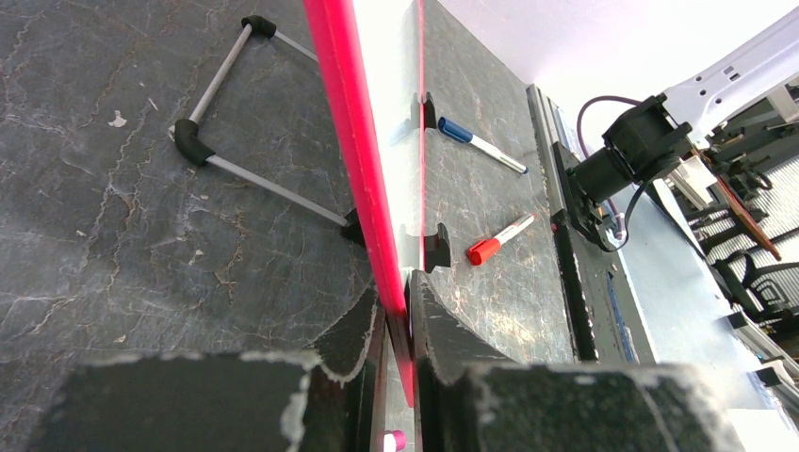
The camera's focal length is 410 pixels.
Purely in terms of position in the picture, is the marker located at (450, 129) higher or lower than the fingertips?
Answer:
Higher.
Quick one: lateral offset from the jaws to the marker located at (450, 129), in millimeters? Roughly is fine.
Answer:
Right by 48 mm.
